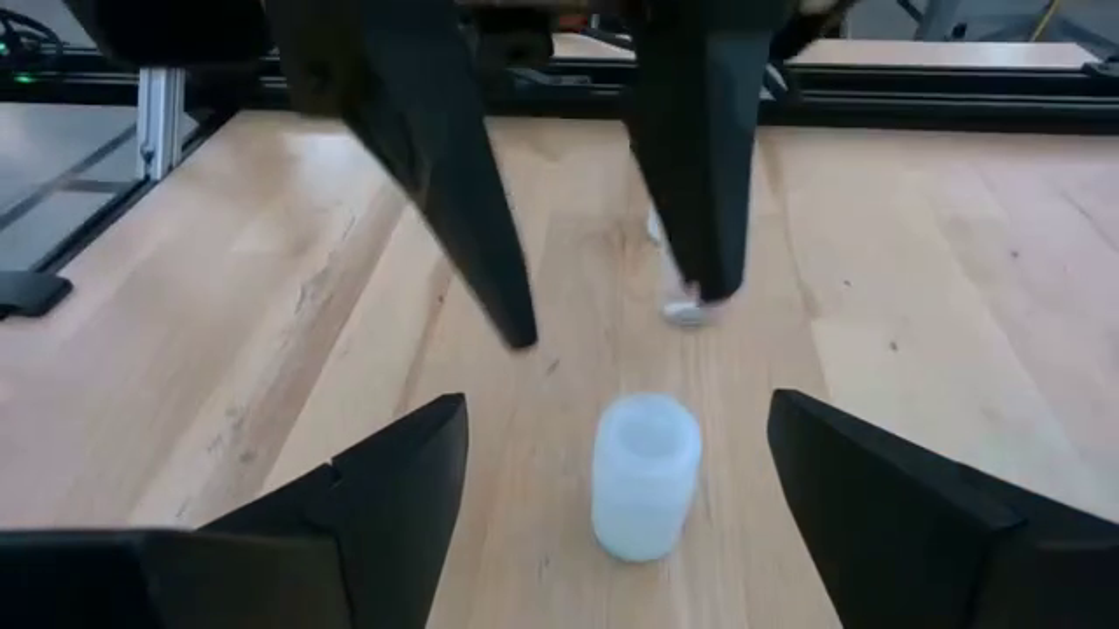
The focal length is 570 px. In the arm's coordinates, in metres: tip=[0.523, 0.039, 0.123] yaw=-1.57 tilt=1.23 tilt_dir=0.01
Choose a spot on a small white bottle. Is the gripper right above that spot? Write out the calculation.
Small white bottle: at (646, 476)
Spot straight below the gripper: below the image
Error right in the image ≈ 0.012 m
Error up in the image ≈ 0.027 m
Image right, in the arm's axes = (cos(yaw), sin(yaw)) = (cos(-1.57), sin(-1.57)) = (0.001, -1.000)
Image up, in the arm's axes = (-sin(yaw), cos(yaw)) = (1.000, 0.001)
Move = error right × image right + error up × image up = 0.012 × (0.001, -1.000) + 0.027 × (1.000, 0.001) = (0.027, -0.012) m
Goal = tip + move = (0.523, 0.039) + (0.027, -0.012) = (0.550, 0.027) m
Distance to move = √(0.027² + (-0.012)²) = 0.030 m
Lined up (within 0.02 m)? 0.030 ≥ 0.02, so no
